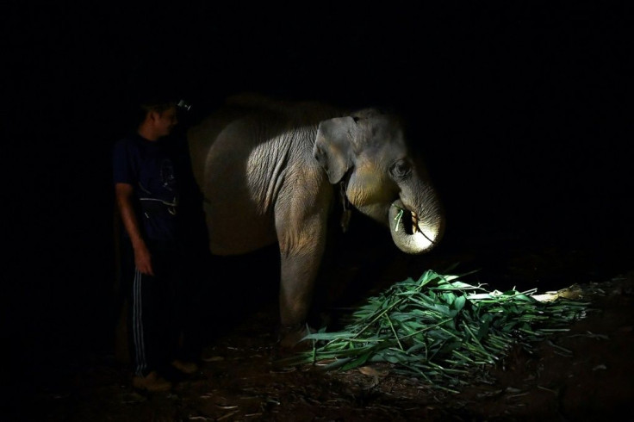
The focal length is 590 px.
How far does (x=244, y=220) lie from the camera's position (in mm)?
4312

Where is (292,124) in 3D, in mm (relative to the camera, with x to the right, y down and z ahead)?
(-177, -623, 4250)

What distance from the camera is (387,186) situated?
407cm

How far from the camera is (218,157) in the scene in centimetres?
415

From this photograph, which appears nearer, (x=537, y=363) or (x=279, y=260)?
(x=537, y=363)

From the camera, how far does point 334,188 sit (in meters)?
4.27

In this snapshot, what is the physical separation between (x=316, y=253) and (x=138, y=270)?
3.99 feet

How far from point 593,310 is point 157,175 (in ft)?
9.83

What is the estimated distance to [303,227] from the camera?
411 cm

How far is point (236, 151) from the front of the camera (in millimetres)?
4188

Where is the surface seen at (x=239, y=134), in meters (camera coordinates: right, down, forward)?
(-0.55, -0.54, 4.20)

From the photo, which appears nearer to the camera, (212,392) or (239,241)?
(212,392)

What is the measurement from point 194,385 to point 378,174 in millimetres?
1838

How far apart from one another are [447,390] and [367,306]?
1318 millimetres

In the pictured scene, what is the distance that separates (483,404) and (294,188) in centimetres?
188

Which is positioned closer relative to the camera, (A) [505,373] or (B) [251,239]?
(A) [505,373]

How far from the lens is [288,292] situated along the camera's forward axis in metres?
4.21

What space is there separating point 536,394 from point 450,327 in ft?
2.88

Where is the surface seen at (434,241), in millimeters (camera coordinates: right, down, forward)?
(789, 205, 3963)

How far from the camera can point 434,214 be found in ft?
13.1

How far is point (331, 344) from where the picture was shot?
4.06m

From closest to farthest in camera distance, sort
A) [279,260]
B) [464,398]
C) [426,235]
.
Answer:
[464,398] → [426,235] → [279,260]

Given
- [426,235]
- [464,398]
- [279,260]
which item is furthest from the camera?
[279,260]
